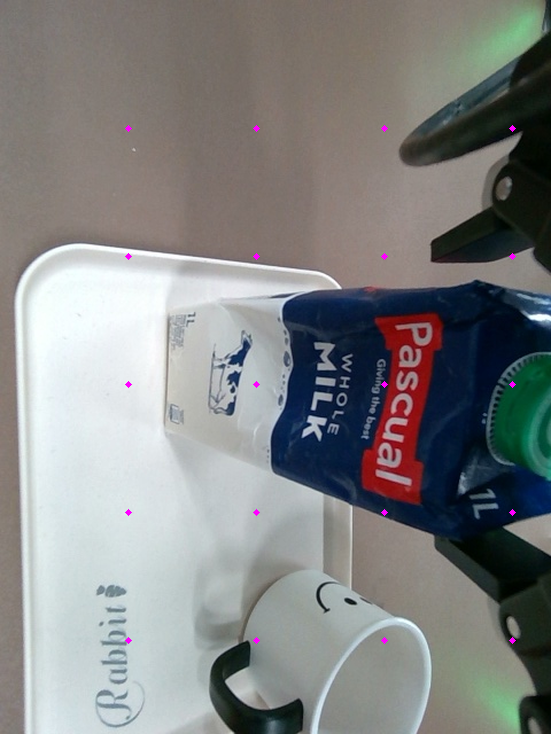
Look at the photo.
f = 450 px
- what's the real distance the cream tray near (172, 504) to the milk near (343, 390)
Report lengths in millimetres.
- About 169 millimetres.
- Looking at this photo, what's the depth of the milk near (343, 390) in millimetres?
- About 152 millimetres.
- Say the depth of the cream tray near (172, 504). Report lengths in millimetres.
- About 274 millimetres.
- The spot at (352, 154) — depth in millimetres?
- About 351 millimetres.
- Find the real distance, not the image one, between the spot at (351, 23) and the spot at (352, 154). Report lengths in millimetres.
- About 102 millimetres.
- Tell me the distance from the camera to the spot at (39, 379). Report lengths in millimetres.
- About 231 millimetres.
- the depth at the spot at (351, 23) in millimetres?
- About 346 millimetres.
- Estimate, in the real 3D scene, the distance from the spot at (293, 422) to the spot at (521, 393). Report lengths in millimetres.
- About 82 millimetres.
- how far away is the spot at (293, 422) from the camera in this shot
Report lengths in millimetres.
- About 170 millimetres.
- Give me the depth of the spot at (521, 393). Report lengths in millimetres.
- About 111 millimetres.
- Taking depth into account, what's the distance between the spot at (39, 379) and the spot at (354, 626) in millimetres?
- About 222 millimetres.
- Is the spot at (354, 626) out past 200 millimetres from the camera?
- Yes.
